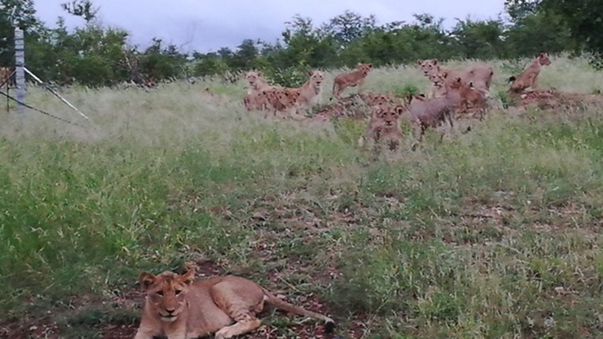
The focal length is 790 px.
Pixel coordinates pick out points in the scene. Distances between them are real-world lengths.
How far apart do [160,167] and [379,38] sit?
72.6ft

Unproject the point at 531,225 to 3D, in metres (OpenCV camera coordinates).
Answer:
(1.81, 0.44, 6.19)

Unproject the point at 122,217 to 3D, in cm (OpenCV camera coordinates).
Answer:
(-139, 37, 610)

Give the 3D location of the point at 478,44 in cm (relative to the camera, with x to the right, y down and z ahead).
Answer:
(683, -484, 3042)

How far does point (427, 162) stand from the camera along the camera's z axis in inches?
341

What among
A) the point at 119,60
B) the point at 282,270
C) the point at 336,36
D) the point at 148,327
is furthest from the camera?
the point at 336,36

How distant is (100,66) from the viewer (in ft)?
81.6

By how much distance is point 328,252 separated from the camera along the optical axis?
567 cm

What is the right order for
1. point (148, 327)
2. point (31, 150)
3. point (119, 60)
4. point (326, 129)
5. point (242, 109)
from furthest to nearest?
point (119, 60) → point (242, 109) → point (326, 129) → point (31, 150) → point (148, 327)

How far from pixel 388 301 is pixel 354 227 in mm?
1654

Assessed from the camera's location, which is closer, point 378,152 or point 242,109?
point 378,152

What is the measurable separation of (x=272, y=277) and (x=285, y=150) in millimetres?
4422

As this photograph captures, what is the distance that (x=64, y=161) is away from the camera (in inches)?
316

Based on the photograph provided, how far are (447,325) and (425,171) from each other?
12.9 ft

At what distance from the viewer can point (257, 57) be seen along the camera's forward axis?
102ft

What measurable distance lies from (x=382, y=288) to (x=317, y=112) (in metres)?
11.0

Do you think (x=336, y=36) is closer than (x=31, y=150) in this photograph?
No

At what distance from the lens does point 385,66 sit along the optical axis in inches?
965

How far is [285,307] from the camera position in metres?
4.71

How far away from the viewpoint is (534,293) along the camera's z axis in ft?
15.4

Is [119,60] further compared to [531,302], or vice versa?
[119,60]

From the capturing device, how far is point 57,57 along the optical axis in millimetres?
25516

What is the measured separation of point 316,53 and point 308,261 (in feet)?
75.7
